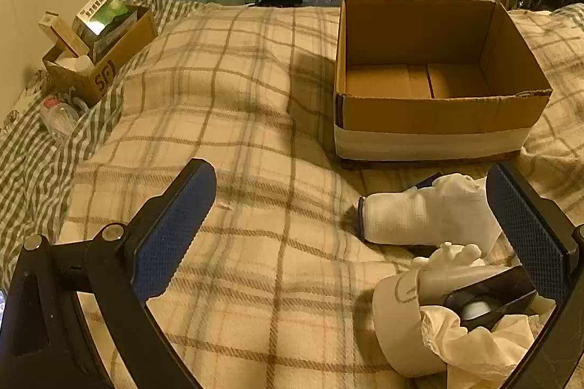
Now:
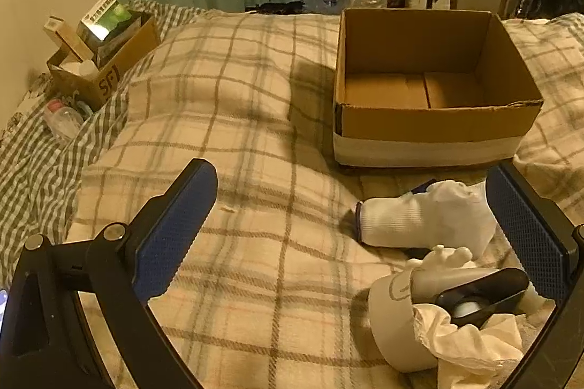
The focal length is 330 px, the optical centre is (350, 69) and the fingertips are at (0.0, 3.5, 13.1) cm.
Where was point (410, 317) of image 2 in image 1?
[417, 320]
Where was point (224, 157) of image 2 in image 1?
[220, 151]
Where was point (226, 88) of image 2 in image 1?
[223, 80]
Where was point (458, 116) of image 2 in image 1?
[463, 107]
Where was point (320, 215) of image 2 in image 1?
[321, 212]
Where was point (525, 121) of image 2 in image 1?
[533, 111]
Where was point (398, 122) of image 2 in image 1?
[401, 114]
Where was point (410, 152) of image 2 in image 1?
[414, 145]
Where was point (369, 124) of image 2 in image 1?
[371, 116]
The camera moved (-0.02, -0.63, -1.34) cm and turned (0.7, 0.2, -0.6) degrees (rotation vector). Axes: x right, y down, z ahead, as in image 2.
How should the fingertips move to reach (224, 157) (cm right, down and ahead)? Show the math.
Match in image 1: (220, 151)
Lens distortion: too large to triangulate
Depth ~ 28.9 cm
Right of the camera ~ -12.0 cm
Down from the camera ~ 8.4 cm
From the fingertips = (right, down, depth) - fingertips = (-12.0, 8.4, 28.9) - (0.0, 3.5, 13.1) = (-12.0, 4.9, 15.8) cm
Between the fingers? no
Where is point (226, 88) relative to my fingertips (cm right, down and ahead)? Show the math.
Match in image 1: (223, 80)
Lens distortion: small
Without the rotation = (223, 80) rotated by (-0.7, -0.2, 0.6) degrees = (221, 83)
Parallax in x = 221 - 226 = -5 px, too small to triangulate
Depth ~ 35.7 cm
Right of the camera ~ -14.1 cm
Down from the camera ~ 2.2 cm
From the fingertips = (right, down, depth) - fingertips = (-14.1, 2.2, 35.7) - (0.0, 3.5, 13.1) = (-14.1, -1.3, 22.6) cm
Between the fingers? no
